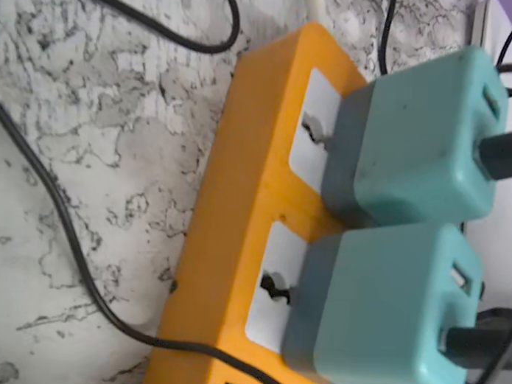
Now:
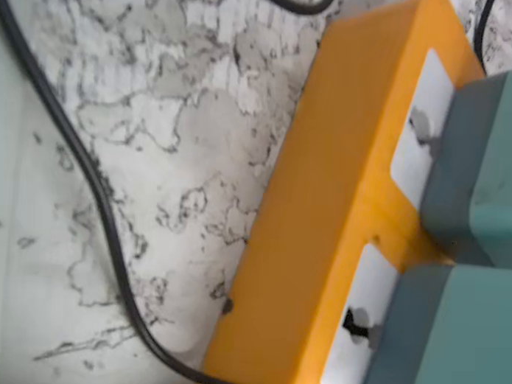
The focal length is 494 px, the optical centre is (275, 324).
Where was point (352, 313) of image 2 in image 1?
[269, 276]
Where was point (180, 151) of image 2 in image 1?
[122, 166]
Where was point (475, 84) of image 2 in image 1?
[356, 91]
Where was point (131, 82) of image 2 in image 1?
[77, 117]
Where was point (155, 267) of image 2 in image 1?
[109, 257]
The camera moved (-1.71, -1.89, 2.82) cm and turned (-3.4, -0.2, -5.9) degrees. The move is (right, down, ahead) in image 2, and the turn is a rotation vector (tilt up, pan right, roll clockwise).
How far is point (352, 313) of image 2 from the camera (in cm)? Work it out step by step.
Match in image 1: (269, 276)
Lens distortion: small
Without the rotation = (269, 276) rotated by (3.4, 0.2, 5.9) degrees = (277, 246)
Shift in x = 277 - 352 = -75 px
Pixels from centre = 277 - 275 = 2 px
Depth = (focal length * move right - pixels from centre * move ahead) / shift = (494 * (-1.71) - 2 * 2.82) / (-75) = (-844.74 - 5.64) / (-75) = -850.38 / (-75) = 11.3 cm
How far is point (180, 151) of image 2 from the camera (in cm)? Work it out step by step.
Match in image 1: (122, 166)
Lens distortion: small, but non-square pixels can throw off triangulation
Estimated depth ~ 10.9 cm
